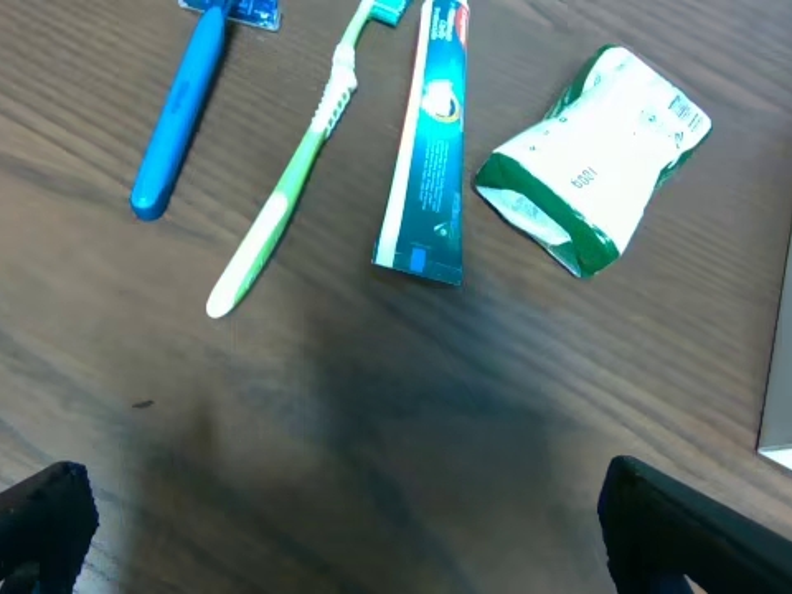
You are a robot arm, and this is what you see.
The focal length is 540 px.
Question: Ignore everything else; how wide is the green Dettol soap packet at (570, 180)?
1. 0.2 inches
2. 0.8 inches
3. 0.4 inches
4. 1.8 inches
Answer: 4

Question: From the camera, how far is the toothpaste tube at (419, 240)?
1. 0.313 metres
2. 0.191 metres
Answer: 2

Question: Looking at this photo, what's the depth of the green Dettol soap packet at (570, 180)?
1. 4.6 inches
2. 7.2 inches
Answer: 2

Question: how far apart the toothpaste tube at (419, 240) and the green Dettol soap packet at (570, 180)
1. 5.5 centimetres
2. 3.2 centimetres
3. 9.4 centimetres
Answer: 1

